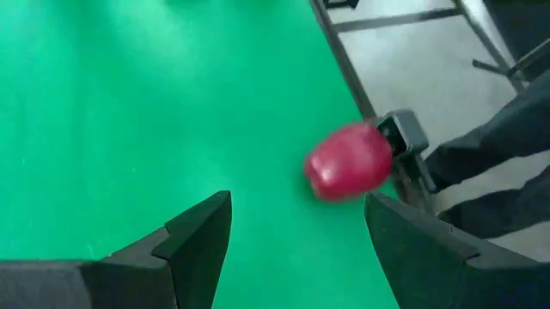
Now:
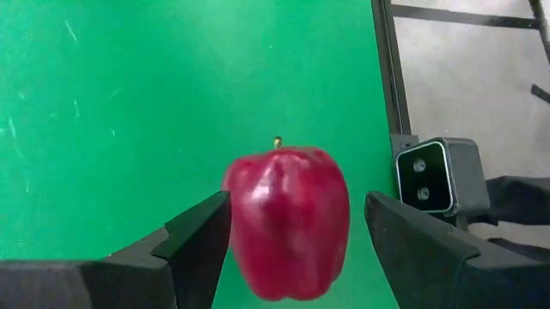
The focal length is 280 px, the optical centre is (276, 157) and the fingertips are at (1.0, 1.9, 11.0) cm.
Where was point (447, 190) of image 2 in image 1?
[404, 143]
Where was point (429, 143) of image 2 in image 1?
[386, 117]
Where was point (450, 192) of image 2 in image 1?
[406, 144]
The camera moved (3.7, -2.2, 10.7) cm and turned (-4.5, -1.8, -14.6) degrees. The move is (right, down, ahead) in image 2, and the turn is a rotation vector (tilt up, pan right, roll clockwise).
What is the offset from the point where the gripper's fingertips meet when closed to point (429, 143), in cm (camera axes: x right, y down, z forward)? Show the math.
Match in image 1: (386, 117)
Lens distortion: small
With the camera's turn undone = (386, 117) rotated by (4.5, 1.8, 14.6) degrees = (407, 125)
Disparity in x = 407 - 429 = -22 px
Pixels from centre = 407 - 276 = 131 px
Depth = (focal length × move right - pixels from centre × move ahead) / disparity = (280 × 3.7 - 131 × 10.7) / (-22) = (1036 - 1401.7) / (-22) = -365.7 / (-22) = 16.6 cm
Right of the camera = (x - centre x) × depth / focal length = (429 - 276) × 16.6 / 280 = 9.1 cm
Down from the camera = (y - centre y) × depth / focal length = (143 - 157) × 16.6 / 280 = -0.8 cm
From the fingertips = (right, down, depth) - fingertips = (9.1, -0.8, 16.6) - (1.0, 1.9, 11.0) = (8.1, -2.7, 5.6) cm
Would closing now pinch that exact spot? no
